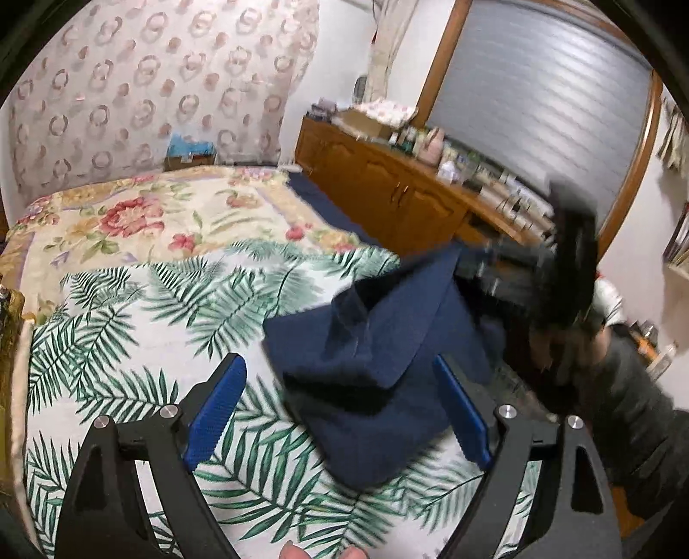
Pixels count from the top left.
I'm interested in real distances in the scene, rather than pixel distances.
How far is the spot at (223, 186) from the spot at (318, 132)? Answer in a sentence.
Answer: The spot at (318, 132) lies at a distance from the spot at (223, 186) of about 110.9 centimetres.
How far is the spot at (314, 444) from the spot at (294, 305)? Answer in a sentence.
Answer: The spot at (294, 305) lies at a distance from the spot at (314, 444) of about 14.6 centimetres.
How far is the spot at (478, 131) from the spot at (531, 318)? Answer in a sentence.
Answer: The spot at (531, 318) lies at a distance from the spot at (478, 131) of about 174.1 centimetres.
